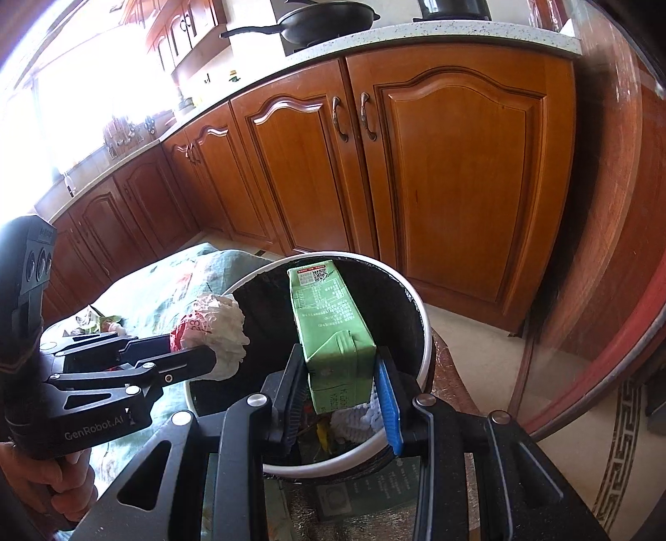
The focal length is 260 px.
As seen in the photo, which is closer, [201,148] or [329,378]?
[329,378]

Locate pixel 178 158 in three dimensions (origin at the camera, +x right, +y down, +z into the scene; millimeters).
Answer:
(-875, -698, 1083)

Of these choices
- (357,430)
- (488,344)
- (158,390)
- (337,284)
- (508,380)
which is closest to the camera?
(158,390)

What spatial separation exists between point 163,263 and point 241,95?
0.546m

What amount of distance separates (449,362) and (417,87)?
54.0cm

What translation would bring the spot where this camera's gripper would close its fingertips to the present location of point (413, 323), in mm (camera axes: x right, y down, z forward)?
(59, -7, 69)

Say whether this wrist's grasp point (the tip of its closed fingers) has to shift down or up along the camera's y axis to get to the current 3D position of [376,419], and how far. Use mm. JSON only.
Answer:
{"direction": "down", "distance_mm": 83}

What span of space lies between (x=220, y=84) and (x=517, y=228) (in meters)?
1.822

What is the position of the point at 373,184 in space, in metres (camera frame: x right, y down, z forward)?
(0.086, -0.245, 0.586)

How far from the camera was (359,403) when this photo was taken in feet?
0.436

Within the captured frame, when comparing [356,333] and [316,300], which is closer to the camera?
[356,333]

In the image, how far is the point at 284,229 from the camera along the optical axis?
953 millimetres

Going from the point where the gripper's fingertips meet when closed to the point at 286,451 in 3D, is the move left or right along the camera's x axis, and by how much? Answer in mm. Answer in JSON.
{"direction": "left", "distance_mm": 17}

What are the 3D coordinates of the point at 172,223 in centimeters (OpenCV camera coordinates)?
(-106.3, -40.3, 137.0)

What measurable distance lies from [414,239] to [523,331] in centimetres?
46.1

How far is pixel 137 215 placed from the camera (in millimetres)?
1156

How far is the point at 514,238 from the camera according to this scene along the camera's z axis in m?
0.449

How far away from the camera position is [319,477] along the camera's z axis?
0.410 ft

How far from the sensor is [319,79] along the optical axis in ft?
1.443

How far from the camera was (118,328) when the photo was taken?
0.271 m

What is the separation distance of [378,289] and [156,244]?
1.634 meters

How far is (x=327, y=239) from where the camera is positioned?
0.841 m

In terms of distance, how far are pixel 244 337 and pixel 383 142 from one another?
19.78 inches

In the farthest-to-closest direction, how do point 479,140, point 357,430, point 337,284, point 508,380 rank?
point 508,380 → point 479,140 → point 357,430 → point 337,284

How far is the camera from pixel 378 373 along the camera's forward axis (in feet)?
0.350

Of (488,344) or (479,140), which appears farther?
(488,344)

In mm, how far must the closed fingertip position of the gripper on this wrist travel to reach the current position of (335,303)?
29
